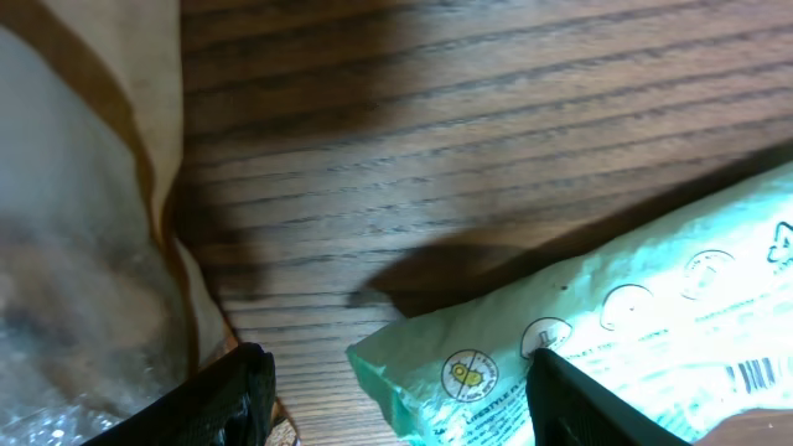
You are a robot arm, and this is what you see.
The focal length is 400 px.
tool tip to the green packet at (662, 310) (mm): 66
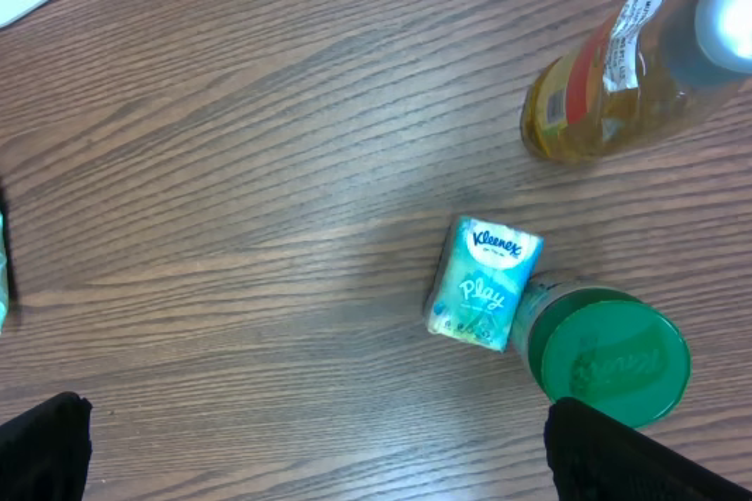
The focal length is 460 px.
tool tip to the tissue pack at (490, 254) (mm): 198
